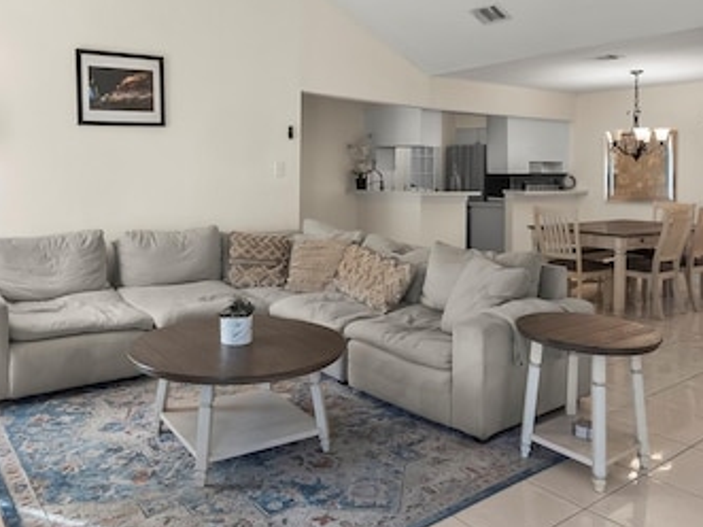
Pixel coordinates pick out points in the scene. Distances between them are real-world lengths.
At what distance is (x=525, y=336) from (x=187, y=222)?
3184mm

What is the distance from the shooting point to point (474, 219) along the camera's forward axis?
26.6 feet

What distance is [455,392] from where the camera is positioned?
3025 mm

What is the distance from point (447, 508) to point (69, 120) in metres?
3.70

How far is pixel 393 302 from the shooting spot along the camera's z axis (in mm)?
3965

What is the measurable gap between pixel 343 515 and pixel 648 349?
1.33 m

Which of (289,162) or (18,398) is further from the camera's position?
(289,162)

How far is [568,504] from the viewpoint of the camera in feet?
8.01

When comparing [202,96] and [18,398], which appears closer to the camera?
[18,398]

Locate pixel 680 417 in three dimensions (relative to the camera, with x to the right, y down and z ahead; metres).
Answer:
(1.67, 0.78, 3.31)

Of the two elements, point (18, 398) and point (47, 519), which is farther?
point (18, 398)

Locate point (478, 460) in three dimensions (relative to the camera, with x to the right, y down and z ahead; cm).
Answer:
(54, 83, 280)

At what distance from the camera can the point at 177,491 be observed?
8.39ft

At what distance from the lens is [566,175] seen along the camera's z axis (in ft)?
27.9

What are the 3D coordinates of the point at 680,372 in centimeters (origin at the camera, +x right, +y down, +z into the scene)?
(205, 68, 406)

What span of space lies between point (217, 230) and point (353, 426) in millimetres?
2344

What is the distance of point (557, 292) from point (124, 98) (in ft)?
10.9

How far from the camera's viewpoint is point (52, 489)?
2584mm

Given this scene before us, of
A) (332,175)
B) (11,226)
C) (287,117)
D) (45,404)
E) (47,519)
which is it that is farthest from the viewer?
(332,175)

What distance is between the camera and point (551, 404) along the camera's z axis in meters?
3.26

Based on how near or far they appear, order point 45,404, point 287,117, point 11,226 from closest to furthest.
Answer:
1. point 45,404
2. point 11,226
3. point 287,117

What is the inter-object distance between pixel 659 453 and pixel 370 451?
49.9 inches

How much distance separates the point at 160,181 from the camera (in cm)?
503
